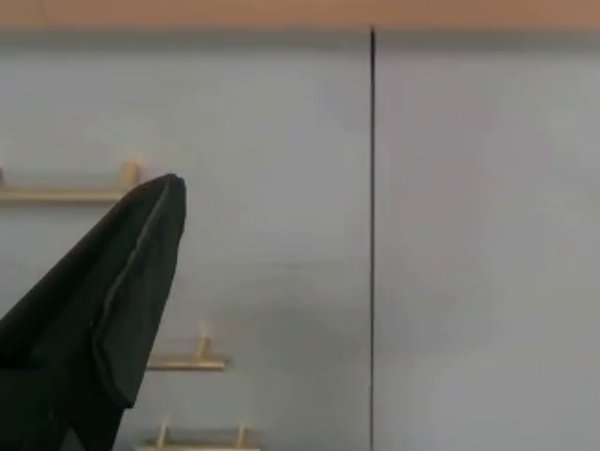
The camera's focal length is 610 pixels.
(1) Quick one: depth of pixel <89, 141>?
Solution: Approximately 43.2 centimetres.
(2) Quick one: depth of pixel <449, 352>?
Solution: Approximately 62.6 centimetres.
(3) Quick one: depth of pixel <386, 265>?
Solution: Approximately 53.0 centimetres.
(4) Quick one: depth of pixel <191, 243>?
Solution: Approximately 52.1 centimetres.
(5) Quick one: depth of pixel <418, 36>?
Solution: Approximately 33.7 centimetres.
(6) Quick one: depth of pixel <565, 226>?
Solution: Approximately 46.4 centimetres.
